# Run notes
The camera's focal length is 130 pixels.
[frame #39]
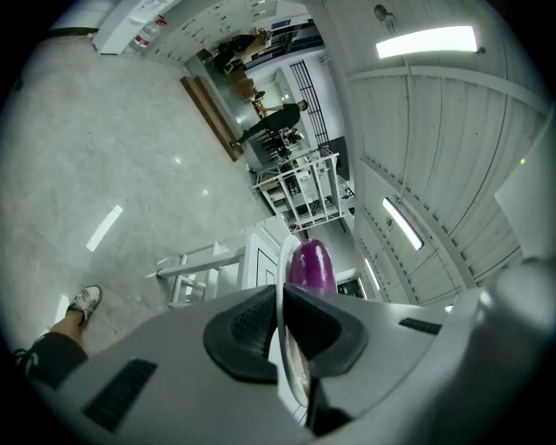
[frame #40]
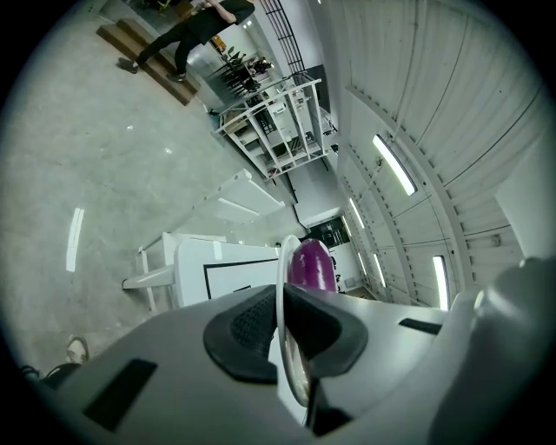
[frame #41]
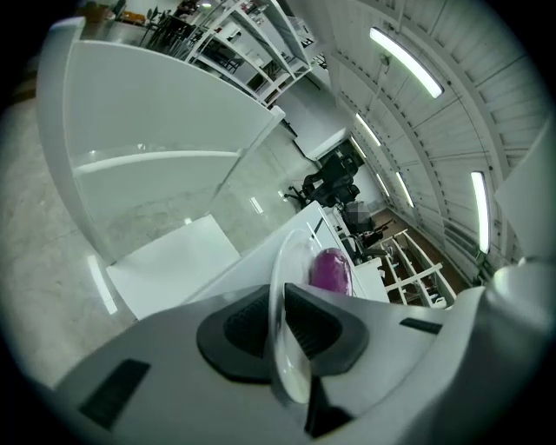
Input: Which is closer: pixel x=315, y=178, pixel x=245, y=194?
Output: pixel x=245, y=194
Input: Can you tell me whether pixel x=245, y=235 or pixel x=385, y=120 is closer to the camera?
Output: pixel x=245, y=235
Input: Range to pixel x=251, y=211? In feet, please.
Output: 4.3ft
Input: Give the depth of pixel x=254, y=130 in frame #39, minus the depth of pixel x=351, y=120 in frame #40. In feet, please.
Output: -1.6ft
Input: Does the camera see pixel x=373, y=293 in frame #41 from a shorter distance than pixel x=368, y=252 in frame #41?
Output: yes
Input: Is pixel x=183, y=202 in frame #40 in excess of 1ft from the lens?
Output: yes
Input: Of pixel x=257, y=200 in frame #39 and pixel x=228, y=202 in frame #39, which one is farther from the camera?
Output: pixel x=257, y=200 in frame #39
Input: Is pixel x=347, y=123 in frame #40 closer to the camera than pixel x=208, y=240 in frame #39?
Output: no
